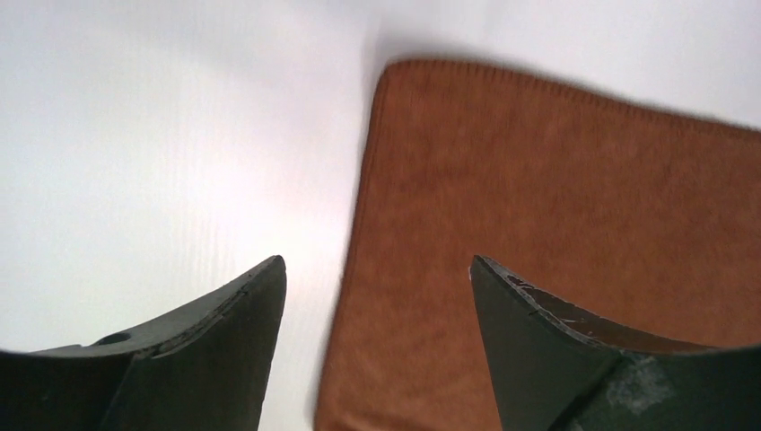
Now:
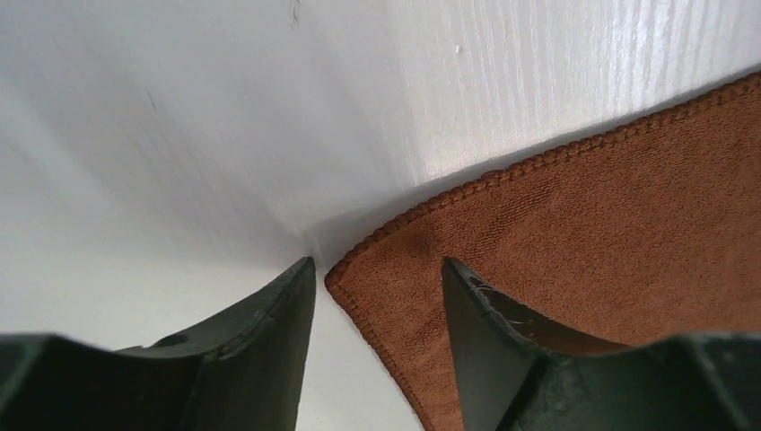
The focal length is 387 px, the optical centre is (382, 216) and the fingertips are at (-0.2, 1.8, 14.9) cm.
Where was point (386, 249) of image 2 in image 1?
[430, 83]
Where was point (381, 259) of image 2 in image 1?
[421, 91]
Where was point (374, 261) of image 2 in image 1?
[415, 88]
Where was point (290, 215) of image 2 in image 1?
[389, 13]
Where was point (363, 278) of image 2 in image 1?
[399, 98]
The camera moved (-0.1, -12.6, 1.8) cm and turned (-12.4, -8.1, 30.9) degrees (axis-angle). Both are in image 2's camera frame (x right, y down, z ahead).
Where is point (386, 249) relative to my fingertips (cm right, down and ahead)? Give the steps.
In image 1: (430, 83)
Lens distortion: small
With the camera's turn undone = (430, 83) rotated by (12.4, 8.1, -30.9) degrees = (383, -41)
Disparity in y = -41 − 249 = -290 px
Pixels from centre = -41 − 216 = -257 px
Depth = (focal length × move down − pixels from centre × move ahead) / disparity = (387 × (-12.6) − (-257) × 1.8) / (-290) = (-4876.2 − (-462.6)) / (-290) = -4413.6 / (-290) = 15.2 cm
Right of the camera = (x − centre x) × depth / focal length = (386 − 382) × 15.2 / 387 = 0.2 cm
Down from the camera = (y − centre y) × depth / focal length = (249 − 216) × 15.2 / 387 = 1.3 cm
Offset = (right, down, depth) − fingertips = (0.2, 1.3, 15.2) − (-0.2, 1.8, 14.9) = (0.4, -0.5, 0.3) cm
Between the fingers? maybe
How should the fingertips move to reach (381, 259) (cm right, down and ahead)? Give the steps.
In image 1: (421, 91)
Lens distortion: small
With the camera's turn undone = (421, 91) rotated by (12.4, 8.1, -30.9) degrees = (379, -26)
Disparity in y = -26 − 259 = -285 px
Pixels from centre = -26 − 216 = -242 px
Depth = (focal length × move down − pixels from centre × move ahead) / disparity = (387 × (-12.6) − (-242) × 1.8) / (-285) = (-4876.2 − (-435.6)) / (-285) = -4440.6 / (-285) = 15.6 cm
Right of the camera = (x − centre x) × depth / focal length = (381 − 382) × 15.6 / 387 = 0.0 cm
Down from the camera = (y − centre y) × depth / focal length = (259 − 216) × 15.6 / 387 = 1.7 cm
Offset = (right, down, depth) − fingertips = (0.0, 1.7, 15.6) − (-0.2, 1.8, 14.9) = (0.2, -0.1, 0.7) cm
Between the fingers? yes
